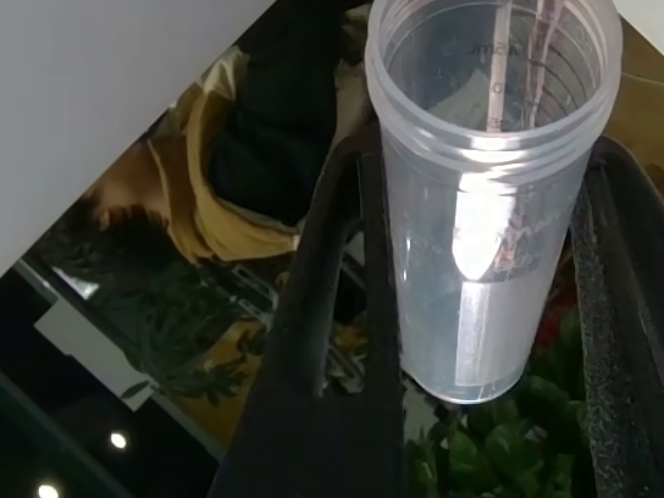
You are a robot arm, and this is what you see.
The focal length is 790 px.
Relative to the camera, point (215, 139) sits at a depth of 110 cm.
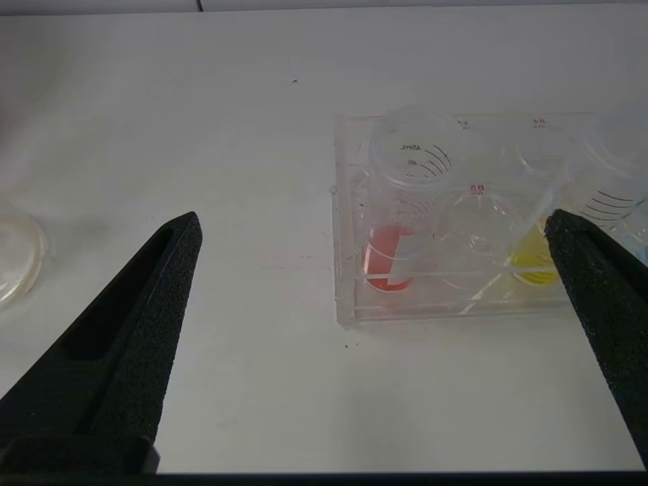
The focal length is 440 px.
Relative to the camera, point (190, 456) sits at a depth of 22 cm.
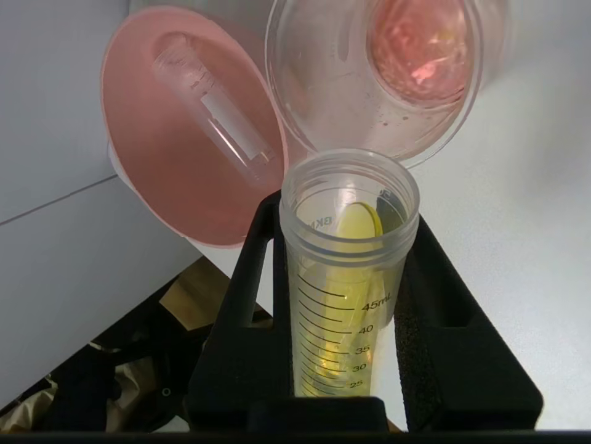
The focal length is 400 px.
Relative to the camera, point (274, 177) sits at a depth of 29 cm.
